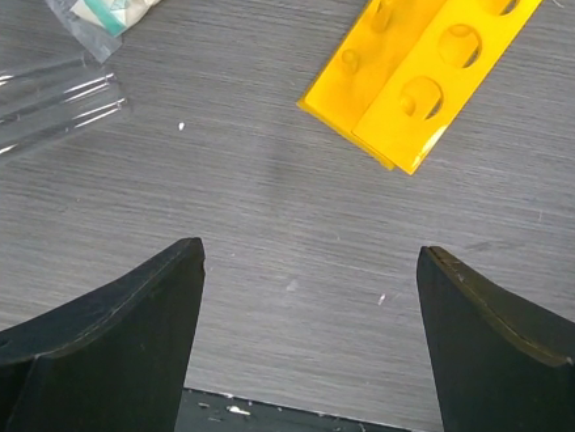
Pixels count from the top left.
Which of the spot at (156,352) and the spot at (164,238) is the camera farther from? The spot at (164,238).
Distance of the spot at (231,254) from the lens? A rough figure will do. 37 centimeters.
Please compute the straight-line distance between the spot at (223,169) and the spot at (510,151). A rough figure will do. 20 centimeters.
